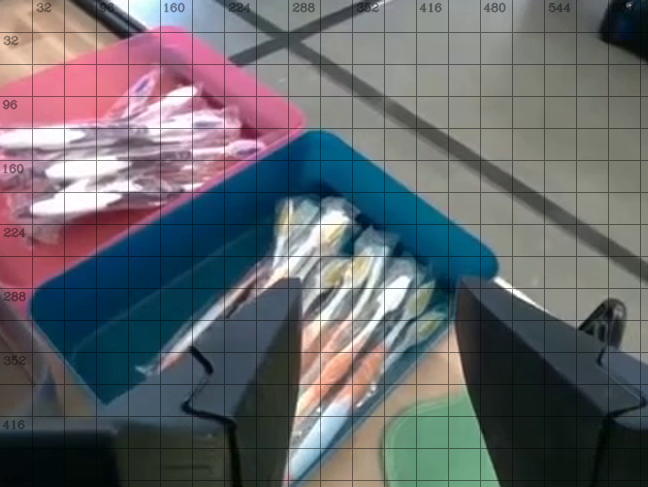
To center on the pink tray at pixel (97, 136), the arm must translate left.
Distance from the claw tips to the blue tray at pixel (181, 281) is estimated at 0.338 m.
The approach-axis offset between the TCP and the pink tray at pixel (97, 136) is 0.340 m.
